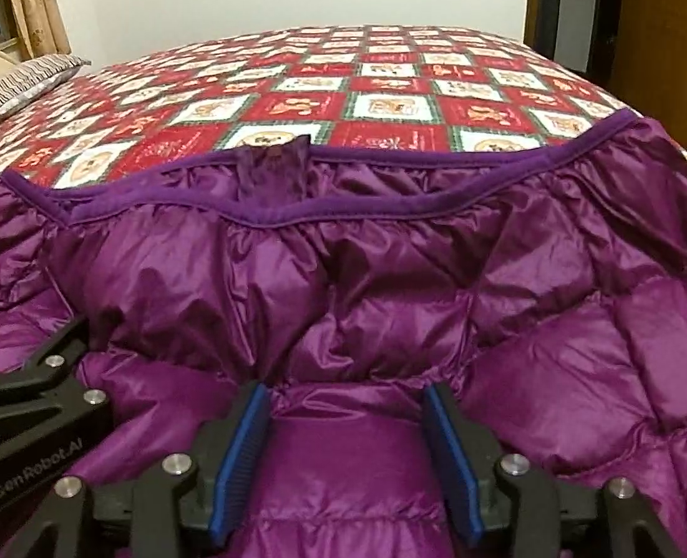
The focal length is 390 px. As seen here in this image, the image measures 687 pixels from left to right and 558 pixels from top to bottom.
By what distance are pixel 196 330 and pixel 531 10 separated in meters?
2.328

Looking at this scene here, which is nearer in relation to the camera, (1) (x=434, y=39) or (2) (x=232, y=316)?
(2) (x=232, y=316)

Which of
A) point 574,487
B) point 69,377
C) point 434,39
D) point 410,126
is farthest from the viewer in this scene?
point 434,39

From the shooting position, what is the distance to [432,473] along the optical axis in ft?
0.280

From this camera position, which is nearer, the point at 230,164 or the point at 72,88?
the point at 230,164

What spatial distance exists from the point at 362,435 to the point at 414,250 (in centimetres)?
6.1

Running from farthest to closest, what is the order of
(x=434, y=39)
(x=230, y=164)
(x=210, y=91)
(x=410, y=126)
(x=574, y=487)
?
(x=434, y=39), (x=210, y=91), (x=410, y=126), (x=230, y=164), (x=574, y=487)

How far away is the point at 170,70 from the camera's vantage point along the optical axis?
2.134 ft

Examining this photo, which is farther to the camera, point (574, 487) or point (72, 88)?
point (72, 88)

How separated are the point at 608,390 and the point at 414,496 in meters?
0.063

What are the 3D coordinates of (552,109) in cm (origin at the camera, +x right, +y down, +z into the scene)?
(24.2, -20.0, 36.7)

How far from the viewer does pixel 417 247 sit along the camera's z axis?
125 millimetres

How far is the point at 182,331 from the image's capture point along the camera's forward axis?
0.359ft

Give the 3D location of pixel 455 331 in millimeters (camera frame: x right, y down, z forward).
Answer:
(37, 17, 121)

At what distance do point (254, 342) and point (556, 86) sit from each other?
56.4 cm

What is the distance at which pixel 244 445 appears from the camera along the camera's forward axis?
79 millimetres

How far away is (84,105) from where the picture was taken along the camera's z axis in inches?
22.08

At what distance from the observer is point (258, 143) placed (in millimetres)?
296

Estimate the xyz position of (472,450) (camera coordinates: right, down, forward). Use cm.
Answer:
(2.8, 3.7, 7.4)

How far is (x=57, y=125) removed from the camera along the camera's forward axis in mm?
493

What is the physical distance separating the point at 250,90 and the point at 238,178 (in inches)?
13.49

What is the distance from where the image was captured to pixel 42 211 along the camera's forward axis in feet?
0.520

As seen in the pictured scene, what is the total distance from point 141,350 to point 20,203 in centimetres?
13.5
